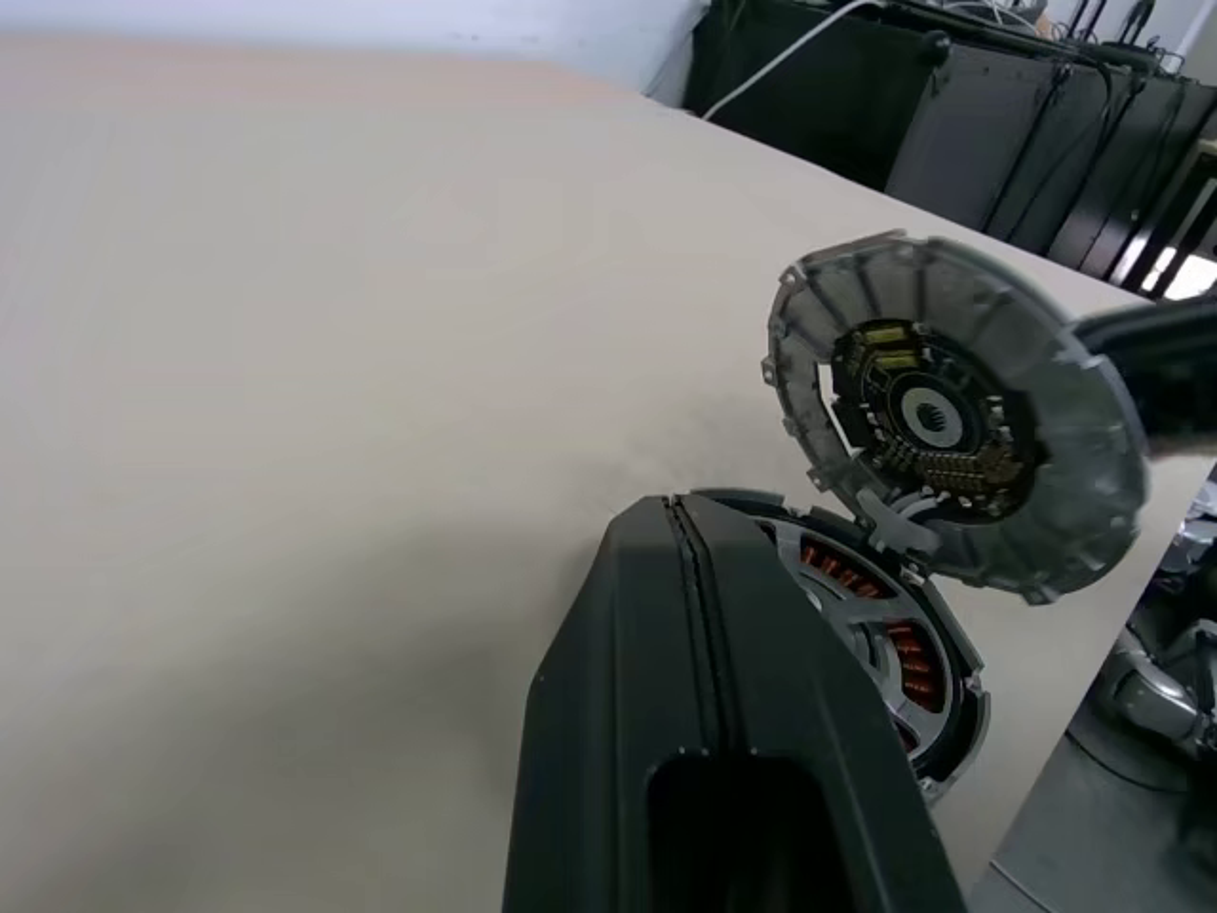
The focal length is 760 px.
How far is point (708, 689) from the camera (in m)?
0.062
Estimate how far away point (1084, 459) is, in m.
0.125
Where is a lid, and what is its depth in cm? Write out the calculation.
Position in the image: (947, 407)
Edge pixels: (808, 256), (1102, 575)
Size in pixels = √((1102 − 808)² + (575 − 256)²) = 434 px
Real size ≈ 8.0 cm
Distance = focal length × real size / size in pixels = 760 × 8.0 / 434 = 14.0 cm
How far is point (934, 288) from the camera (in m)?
0.133
